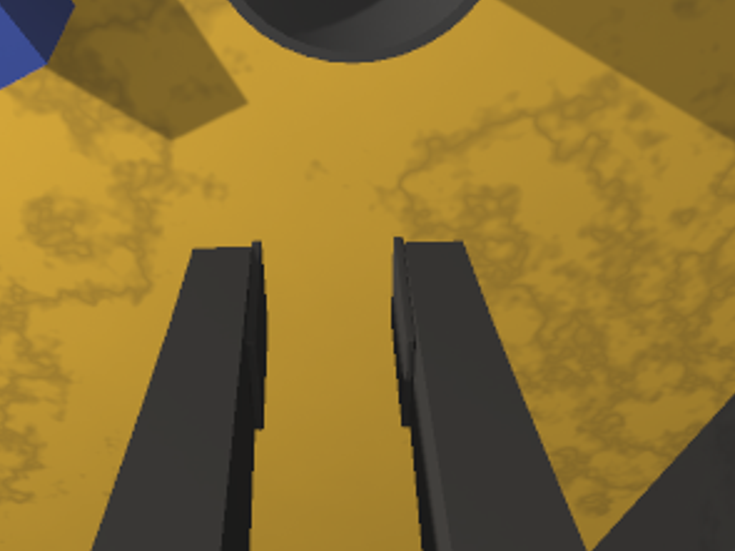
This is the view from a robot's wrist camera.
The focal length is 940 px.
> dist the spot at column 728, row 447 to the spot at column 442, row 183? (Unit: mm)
416mm.
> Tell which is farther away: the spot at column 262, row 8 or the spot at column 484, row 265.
The spot at column 484, row 265.
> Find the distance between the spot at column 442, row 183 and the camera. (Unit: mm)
354mm.
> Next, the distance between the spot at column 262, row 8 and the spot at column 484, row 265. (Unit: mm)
189mm.
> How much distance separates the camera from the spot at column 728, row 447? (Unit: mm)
673mm.
